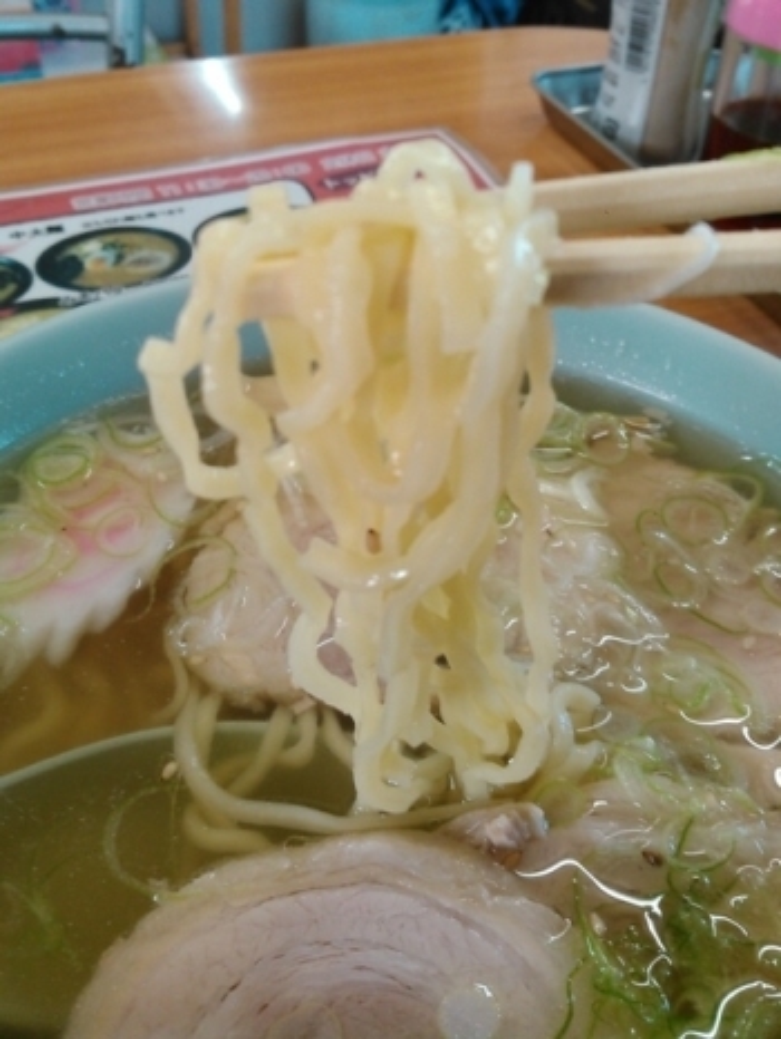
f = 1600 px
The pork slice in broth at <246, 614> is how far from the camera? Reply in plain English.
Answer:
About 31.7 cm from the camera.
